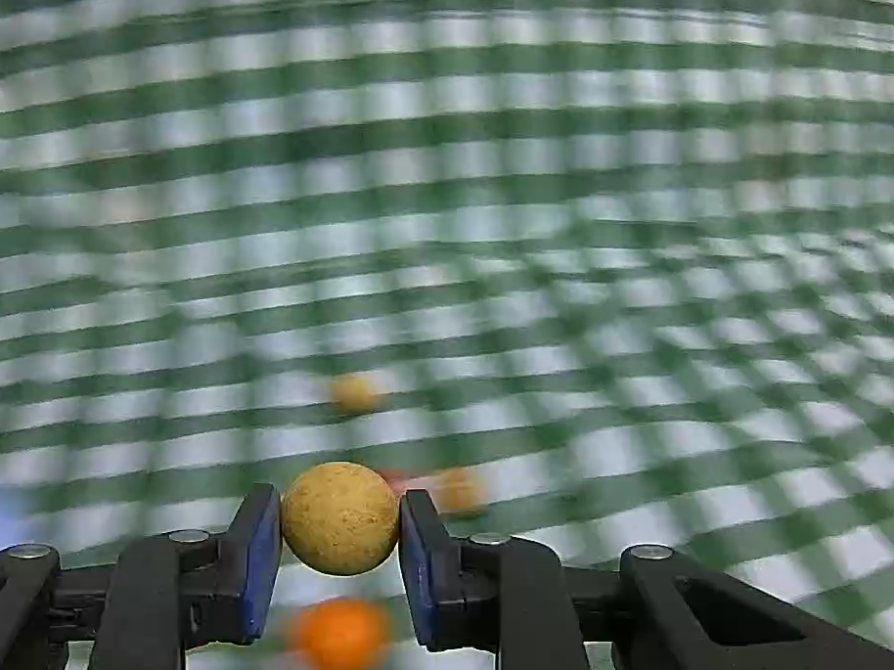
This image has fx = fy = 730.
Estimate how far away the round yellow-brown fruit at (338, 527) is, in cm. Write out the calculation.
Real span ≈ 2.2 cm
Endpoints: (338, 462), (338, 574)
Span in pixels = 574 − 462 = 112 px
Depth = focal length × real span ÷ span in pixels = 730 × 2.2 ÷ 112 = 14.3 cm
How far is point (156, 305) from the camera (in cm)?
58.8
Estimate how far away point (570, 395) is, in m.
0.46
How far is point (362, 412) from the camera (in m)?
0.47
